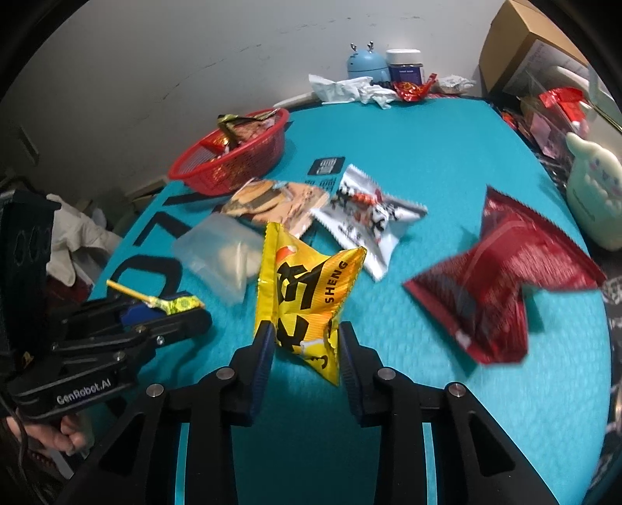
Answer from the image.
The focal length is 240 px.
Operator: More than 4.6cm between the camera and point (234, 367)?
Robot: Yes.
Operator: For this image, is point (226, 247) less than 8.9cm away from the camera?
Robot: No.
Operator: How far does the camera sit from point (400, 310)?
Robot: 13.5cm.
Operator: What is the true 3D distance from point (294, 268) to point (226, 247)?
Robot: 6.7cm.
